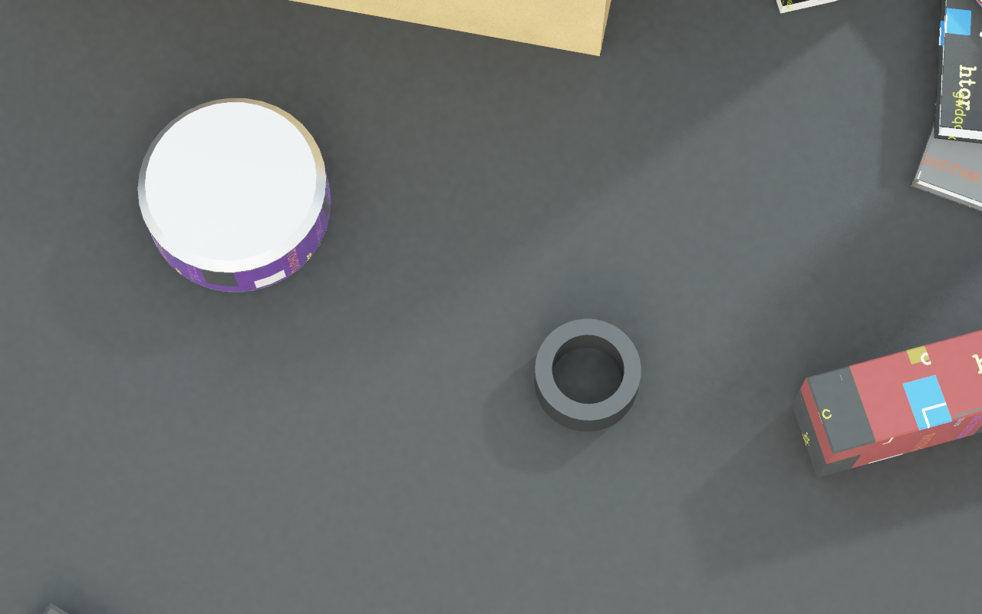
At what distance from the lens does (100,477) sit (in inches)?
33.23

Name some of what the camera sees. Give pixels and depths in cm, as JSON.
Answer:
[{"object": "can", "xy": [235, 194], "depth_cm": 85.0}]

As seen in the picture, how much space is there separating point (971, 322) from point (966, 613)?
0.13 m

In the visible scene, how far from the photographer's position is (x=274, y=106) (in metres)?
0.87

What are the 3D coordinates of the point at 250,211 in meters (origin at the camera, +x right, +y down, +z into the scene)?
(-0.107, -0.043, 0.847)

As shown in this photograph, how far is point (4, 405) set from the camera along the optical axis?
855 millimetres

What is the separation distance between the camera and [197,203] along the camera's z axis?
0.85 m

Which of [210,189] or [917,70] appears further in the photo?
[917,70]

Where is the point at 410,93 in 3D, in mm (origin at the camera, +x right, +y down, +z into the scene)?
(-39, -102, 904)

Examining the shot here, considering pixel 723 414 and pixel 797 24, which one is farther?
pixel 797 24

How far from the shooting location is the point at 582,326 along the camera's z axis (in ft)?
2.77

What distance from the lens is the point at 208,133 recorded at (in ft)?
2.82

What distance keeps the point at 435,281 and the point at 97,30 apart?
0.686 feet

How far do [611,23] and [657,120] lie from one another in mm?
55

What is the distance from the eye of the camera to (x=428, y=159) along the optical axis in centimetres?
89.3

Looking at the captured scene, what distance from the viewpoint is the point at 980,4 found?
0.89 meters

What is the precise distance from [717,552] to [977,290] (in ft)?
0.57
